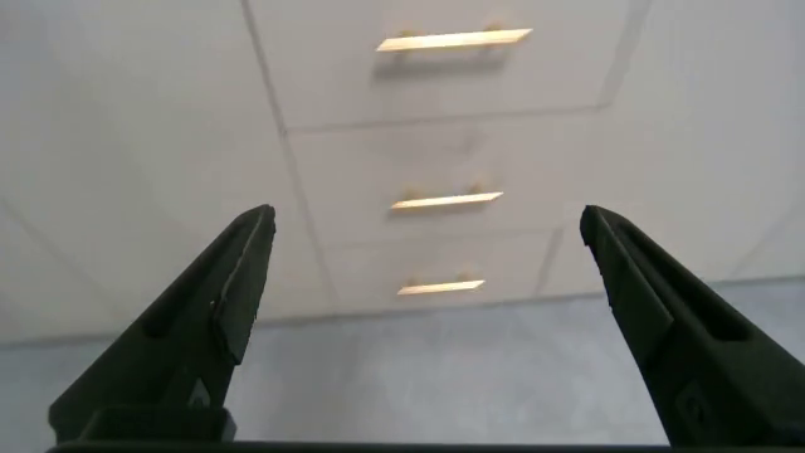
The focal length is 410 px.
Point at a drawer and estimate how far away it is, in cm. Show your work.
Position in the image: (345, 83)
Edge pixels: (269, 64), (610, 64)
Size in pixels = 610 - 269 = 341 px
Physical size: about 40.5 cm
Distance = focal length * physical size / size in pixels = 410 * 40.5 / 341 = 48.7 cm
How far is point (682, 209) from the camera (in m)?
0.725
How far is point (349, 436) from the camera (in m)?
0.760
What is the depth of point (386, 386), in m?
0.813
